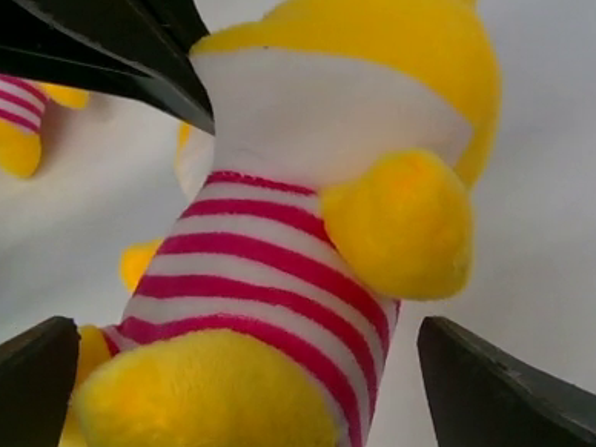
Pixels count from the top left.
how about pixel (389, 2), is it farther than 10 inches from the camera No.
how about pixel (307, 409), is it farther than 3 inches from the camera Yes.
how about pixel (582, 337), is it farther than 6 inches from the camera Yes.
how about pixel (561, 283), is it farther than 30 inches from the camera No.
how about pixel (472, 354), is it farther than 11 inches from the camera No.
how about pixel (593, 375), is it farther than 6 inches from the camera Yes.
